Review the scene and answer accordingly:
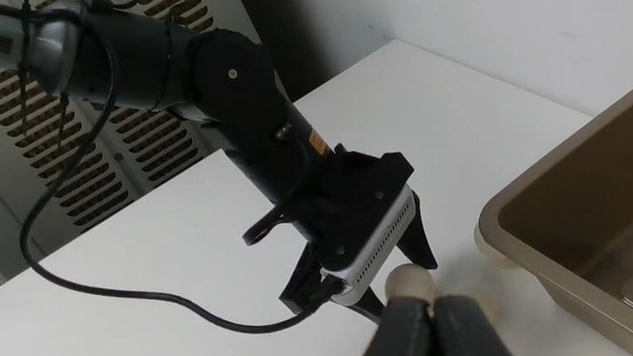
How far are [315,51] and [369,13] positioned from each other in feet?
0.907

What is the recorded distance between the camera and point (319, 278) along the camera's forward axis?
514 mm

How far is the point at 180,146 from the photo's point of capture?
53.78 inches

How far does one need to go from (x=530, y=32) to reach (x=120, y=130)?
2.524 feet

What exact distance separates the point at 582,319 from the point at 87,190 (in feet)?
3.141

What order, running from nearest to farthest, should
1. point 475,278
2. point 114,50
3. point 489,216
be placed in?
point 114,50
point 489,216
point 475,278

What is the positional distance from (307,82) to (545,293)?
927mm

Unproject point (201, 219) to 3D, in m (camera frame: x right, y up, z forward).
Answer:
(-0.121, -0.044, 0.830)

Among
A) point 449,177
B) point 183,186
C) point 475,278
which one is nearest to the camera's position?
point 475,278

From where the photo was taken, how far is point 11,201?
1234mm

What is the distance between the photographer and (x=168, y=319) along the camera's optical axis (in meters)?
0.717

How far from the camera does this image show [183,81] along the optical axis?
44.2 cm

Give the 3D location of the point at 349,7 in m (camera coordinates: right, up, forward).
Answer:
(0.048, 0.245, 1.085)

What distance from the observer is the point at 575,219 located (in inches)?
22.52

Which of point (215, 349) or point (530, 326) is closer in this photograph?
point (530, 326)

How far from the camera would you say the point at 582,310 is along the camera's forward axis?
0.505m

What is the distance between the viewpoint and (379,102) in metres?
0.898

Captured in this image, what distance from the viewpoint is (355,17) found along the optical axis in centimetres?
108.7

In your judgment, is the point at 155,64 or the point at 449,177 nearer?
the point at 155,64

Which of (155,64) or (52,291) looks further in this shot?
(52,291)

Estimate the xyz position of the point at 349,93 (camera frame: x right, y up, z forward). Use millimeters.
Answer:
(41, 105, 937)

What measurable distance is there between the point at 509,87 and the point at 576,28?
0.153m

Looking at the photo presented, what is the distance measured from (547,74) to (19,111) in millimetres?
807
